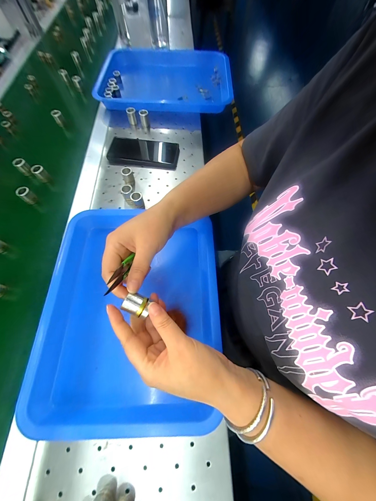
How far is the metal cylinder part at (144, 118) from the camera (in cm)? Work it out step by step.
Opposite edges: (142, 109), (146, 130)
True size: about 5.8 cm
Size in pixels = sqrt((146 - 142)^2 + (130 - 109)^2) = 21 px
Focal length: about 190 px
Depth = focal length * true size / size in pixels = 190 * 5.8 / 21 = 52.5 cm
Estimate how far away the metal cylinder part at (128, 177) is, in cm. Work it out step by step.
Opposite edges: (127, 166), (132, 188)
True size: about 4.9 cm
Size in pixels = sqrt((132 - 127)^2 + (188 - 166)^2) = 23 px
Depth = focal length * true size / size in pixels = 190 * 4.9 / 23 = 40.5 cm
